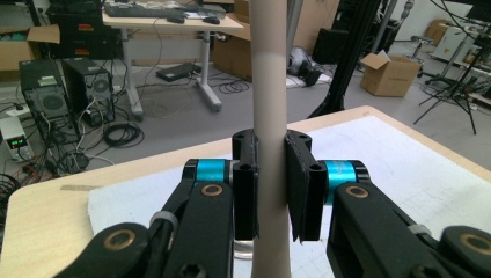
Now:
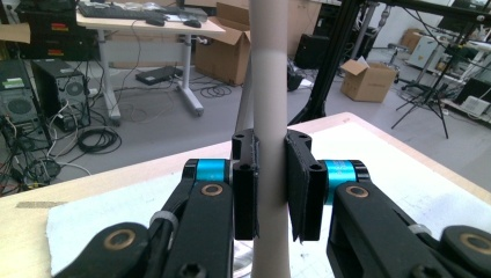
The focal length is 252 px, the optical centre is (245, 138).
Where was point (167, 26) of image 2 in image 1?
[187, 23]
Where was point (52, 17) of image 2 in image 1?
[79, 18]
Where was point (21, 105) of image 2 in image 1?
[54, 102]
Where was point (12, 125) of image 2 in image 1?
[46, 120]
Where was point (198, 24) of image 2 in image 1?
[217, 21]
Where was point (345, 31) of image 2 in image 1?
[365, 25]
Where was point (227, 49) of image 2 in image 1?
[245, 45]
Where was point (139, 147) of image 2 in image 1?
[160, 141]
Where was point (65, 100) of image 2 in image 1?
[92, 96]
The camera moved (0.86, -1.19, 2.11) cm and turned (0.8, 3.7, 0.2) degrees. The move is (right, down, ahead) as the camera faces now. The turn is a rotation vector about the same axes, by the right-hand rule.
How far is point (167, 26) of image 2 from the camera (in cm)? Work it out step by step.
Same point in image 1: (187, 23)
Lens distortion: small
Corrected for the turn = (187, 23) rotated by (-0.8, -3.7, -0.2) degrees = (170, 26)
Disparity in x = 170 - 167 = 3 px, too small to triangulate
Estimated depth ≈ 143.1 cm
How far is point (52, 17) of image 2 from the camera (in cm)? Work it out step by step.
Same point in image 1: (79, 18)
Lens distortion: small
Corrected for the turn = (79, 18) rotated by (-0.8, -3.7, -0.2) degrees = (55, 17)
Disparity in x = 55 - 52 = 3 px, too small to triangulate
Estimated depth ≈ 213.2 cm
